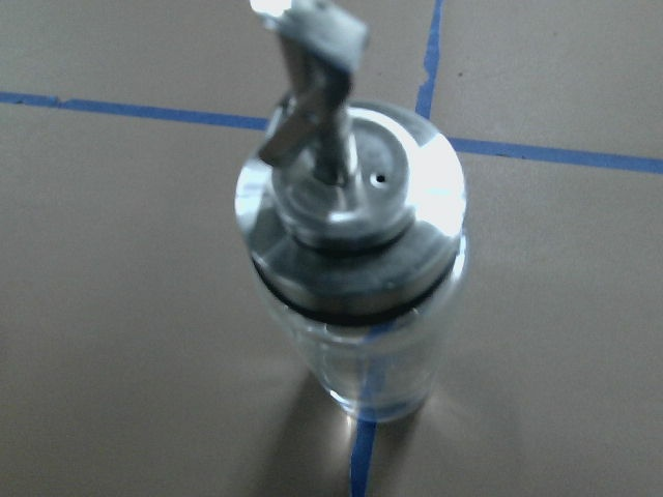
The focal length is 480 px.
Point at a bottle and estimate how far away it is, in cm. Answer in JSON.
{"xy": [350, 202], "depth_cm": 9.8}
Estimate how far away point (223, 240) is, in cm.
29.4
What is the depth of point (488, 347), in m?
0.251
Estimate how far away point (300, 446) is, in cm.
24.0
